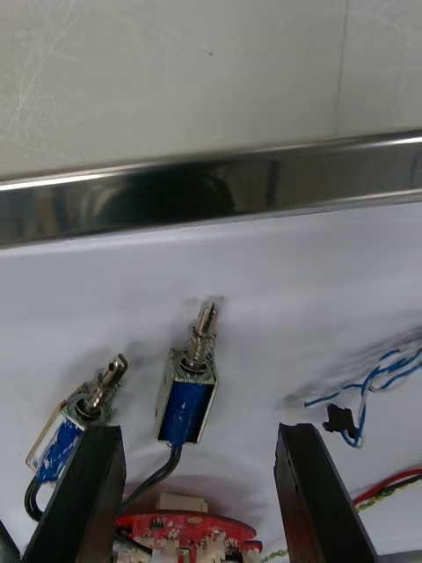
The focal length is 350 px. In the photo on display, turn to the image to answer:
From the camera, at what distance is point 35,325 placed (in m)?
0.104

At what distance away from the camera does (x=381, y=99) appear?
0.089 m

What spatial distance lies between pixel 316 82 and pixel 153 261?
0.208 ft

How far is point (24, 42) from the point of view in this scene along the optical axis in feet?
0.245

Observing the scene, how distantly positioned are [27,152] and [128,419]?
0.311 ft

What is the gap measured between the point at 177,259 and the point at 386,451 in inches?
5.44

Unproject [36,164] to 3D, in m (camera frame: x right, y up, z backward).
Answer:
(-0.042, 0.027, -0.086)

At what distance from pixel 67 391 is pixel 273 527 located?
0.134 m

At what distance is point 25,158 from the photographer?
8.5 cm

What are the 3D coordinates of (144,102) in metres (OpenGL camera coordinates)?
(-0.014, 0.041, -0.083)

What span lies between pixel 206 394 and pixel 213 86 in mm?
88

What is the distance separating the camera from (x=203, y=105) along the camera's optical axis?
85 millimetres

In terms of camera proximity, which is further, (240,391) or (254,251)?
(240,391)

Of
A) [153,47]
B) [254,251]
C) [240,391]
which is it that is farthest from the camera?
[240,391]

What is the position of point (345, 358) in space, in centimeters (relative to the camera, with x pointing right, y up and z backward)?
(5.3, -3.2, -12.7)

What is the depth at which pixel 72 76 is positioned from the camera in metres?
0.079

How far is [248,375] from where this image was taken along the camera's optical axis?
12.5cm

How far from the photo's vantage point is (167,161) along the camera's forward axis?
3.40 inches

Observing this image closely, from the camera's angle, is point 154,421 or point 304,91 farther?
point 154,421

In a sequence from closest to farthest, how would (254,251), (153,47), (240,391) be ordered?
1. (153,47)
2. (254,251)
3. (240,391)

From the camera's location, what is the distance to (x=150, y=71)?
80mm

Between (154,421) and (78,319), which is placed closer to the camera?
(78,319)

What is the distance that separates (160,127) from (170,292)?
47 millimetres
